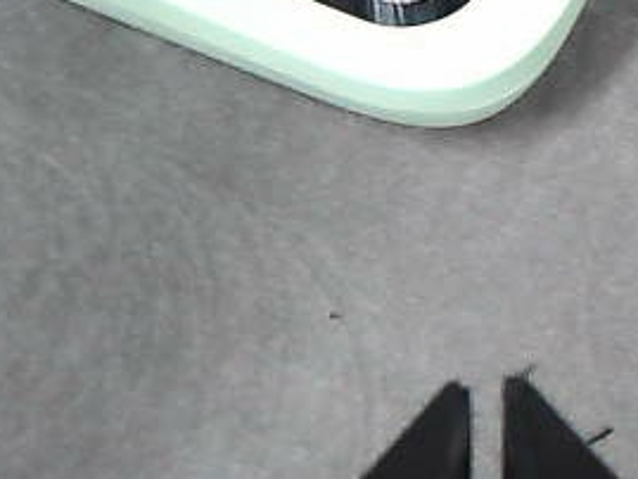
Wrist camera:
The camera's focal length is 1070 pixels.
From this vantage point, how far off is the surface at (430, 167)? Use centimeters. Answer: 34.1 cm
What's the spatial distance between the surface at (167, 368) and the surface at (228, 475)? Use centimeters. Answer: 3.8 cm
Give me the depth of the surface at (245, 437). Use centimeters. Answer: 31.6 cm
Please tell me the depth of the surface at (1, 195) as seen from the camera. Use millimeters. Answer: 363 mm
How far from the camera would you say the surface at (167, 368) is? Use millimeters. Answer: 329 mm
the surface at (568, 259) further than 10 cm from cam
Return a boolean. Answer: true
